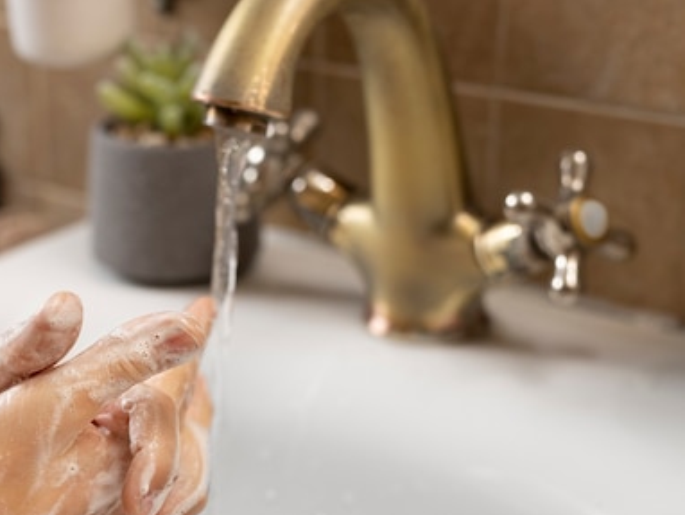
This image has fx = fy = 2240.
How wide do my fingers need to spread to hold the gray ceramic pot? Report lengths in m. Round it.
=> 0.08 m.
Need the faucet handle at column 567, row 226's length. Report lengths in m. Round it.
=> 0.07 m.
